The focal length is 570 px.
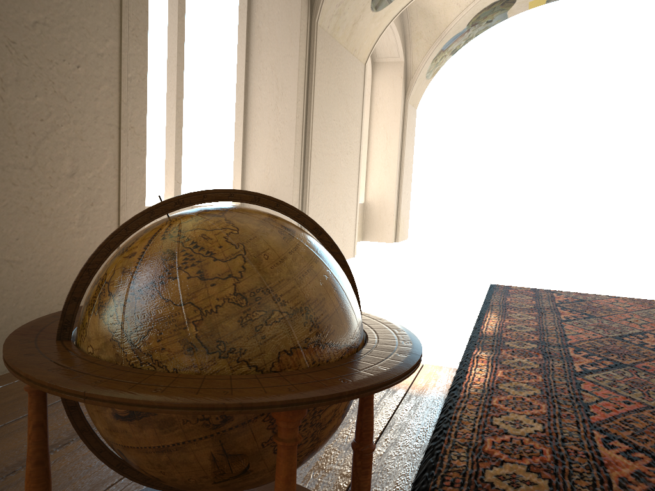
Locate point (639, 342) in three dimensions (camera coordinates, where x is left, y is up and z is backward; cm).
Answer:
(-330, -91, -600)

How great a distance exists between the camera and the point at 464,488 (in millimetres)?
2804

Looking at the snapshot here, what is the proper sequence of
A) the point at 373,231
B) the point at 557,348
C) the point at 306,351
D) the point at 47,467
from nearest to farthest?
the point at 306,351, the point at 47,467, the point at 557,348, the point at 373,231

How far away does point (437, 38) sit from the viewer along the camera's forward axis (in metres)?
15.7

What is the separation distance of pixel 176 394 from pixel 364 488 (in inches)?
45.6

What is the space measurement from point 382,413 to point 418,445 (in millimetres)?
479

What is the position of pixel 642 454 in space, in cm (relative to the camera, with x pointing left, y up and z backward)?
(-183, -115, -329)

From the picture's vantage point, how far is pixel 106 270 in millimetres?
1644

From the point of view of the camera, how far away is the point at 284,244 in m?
1.63

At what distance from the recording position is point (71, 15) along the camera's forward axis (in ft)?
14.6

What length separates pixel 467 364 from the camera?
16.1 ft

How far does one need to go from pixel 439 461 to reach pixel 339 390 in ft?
6.53

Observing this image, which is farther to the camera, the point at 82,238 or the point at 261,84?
the point at 261,84

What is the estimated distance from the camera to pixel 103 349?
1500 millimetres

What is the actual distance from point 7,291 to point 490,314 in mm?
5309

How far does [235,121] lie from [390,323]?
7.92 m

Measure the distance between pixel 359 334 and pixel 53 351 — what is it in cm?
86

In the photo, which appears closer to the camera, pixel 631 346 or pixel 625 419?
pixel 625 419

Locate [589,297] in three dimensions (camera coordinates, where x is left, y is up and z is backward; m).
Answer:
(-4.04, -0.63, -8.75)

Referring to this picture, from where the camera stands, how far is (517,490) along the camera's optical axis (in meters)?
2.82

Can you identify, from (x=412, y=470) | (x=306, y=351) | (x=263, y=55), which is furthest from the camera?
(x=263, y=55)

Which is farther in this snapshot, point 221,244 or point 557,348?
point 557,348

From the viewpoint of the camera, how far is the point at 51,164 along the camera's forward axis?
4.38m
